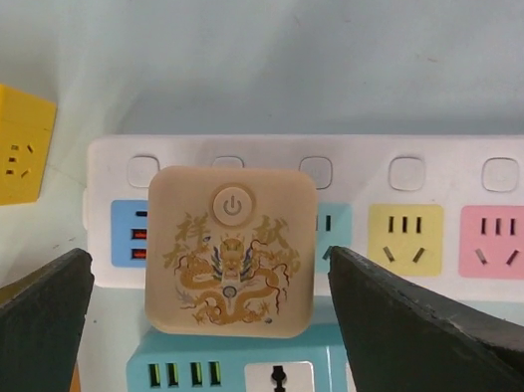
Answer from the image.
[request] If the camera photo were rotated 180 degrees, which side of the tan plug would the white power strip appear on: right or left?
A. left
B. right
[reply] A. left
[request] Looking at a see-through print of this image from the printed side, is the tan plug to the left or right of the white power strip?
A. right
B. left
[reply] B. left
